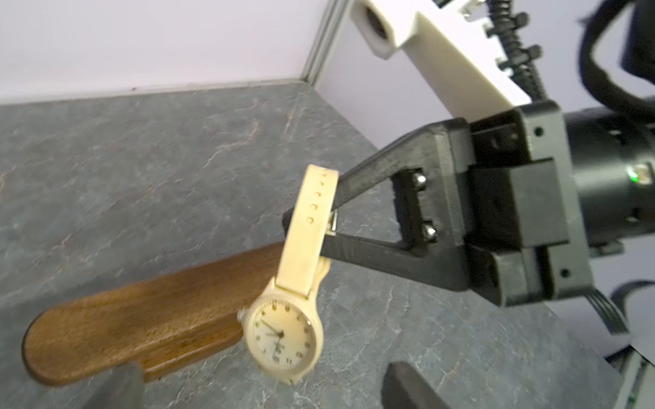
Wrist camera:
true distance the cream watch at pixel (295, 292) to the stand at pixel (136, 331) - 0.17m
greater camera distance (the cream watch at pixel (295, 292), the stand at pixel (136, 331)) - the stand
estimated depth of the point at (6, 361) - 0.27m
